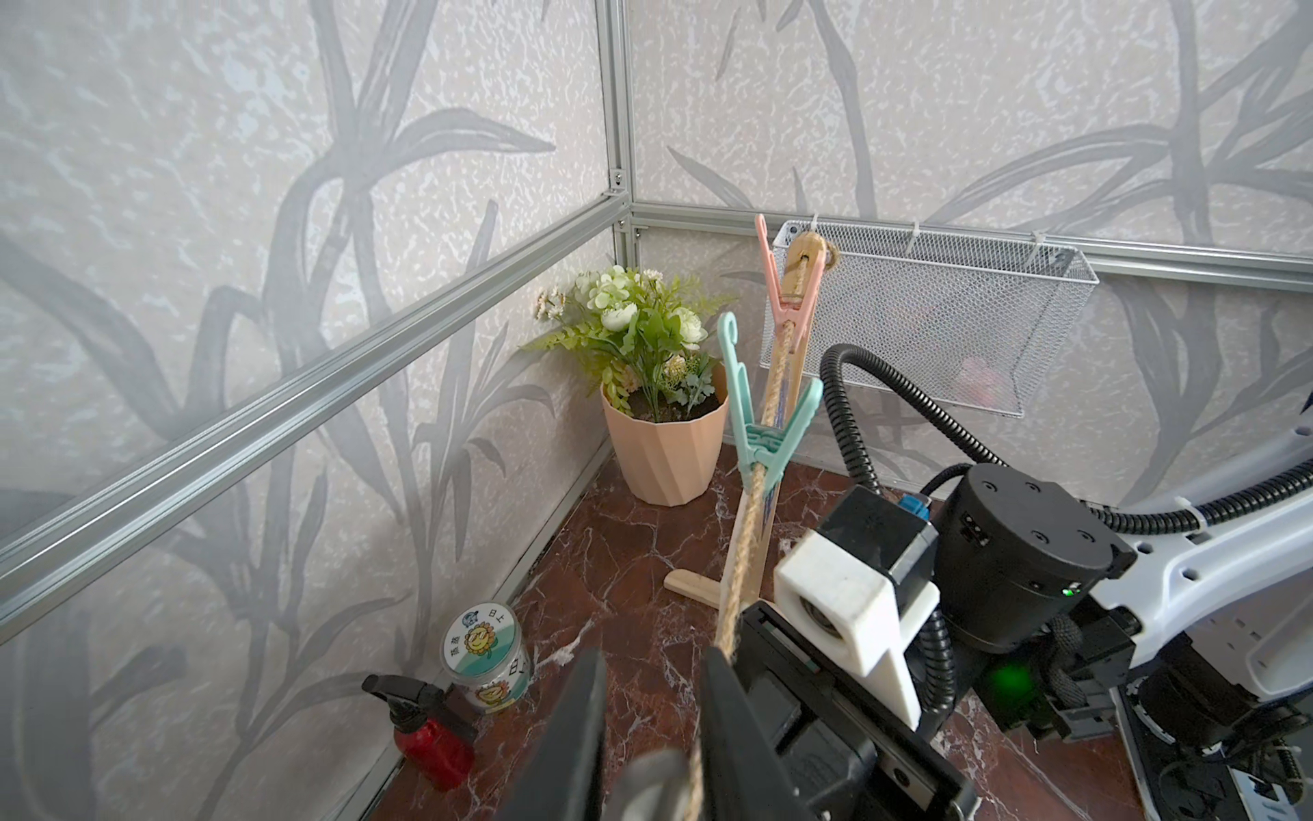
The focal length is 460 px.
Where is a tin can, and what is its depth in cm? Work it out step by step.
Location: (489, 668)
Endpoints: (465, 611), (511, 703)
Apparent size = sqrt((511 - 465)^2 + (703 - 611)^2) = 103 px
Real size ≈ 11.0 cm
Depth = focal length * real size / apparent size = 460 * 11.0 / 103 = 49.1 cm
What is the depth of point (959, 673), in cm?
21.9
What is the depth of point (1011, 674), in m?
0.236
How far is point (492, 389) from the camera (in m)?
0.580
